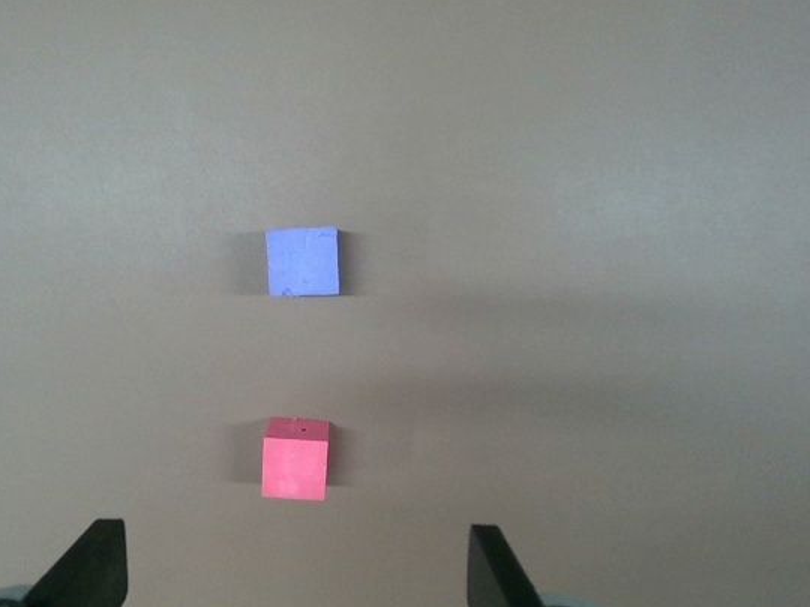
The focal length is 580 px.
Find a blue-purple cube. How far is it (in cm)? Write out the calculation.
Pixel: (302, 255)
Edges: (301, 227), (304, 296)
Apparent size = √((304 − 301)² + (296 − 227)²) = 69 px
Actual size ≈ 6.0 cm
Depth = focal length × actual size / apparent size = 580 × 6.0 / 69 = 50.4 cm
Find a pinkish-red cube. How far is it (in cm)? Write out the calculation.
Pixel: (294, 442)
Edges: (292, 497), (297, 418)
Apparent size = √((297 − 292)² + (497 − 418)²) = 79 px
Actual size ≈ 7.8 cm
Depth = focal length × actual size / apparent size = 580 × 7.8 / 79 = 57.3 cm
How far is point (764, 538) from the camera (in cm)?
62.1
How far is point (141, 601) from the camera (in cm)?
62.7
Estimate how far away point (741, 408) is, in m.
0.597
